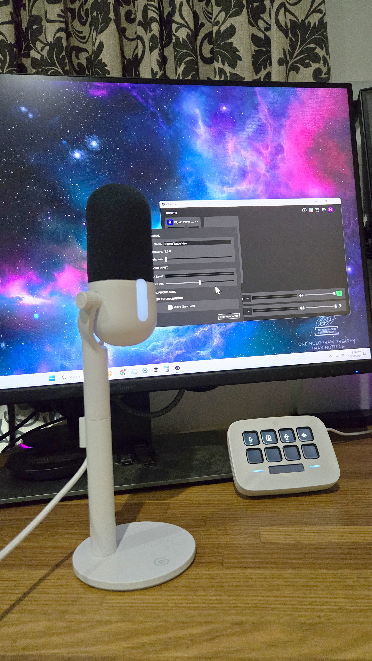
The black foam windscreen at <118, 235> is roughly 0.043 meters across.
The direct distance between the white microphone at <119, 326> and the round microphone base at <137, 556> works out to 0.161 meters.
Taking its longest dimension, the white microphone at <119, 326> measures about 0.270 meters.
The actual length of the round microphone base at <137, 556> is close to 0.084 meters.
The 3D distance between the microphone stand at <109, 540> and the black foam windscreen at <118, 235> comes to 0.209 meters.
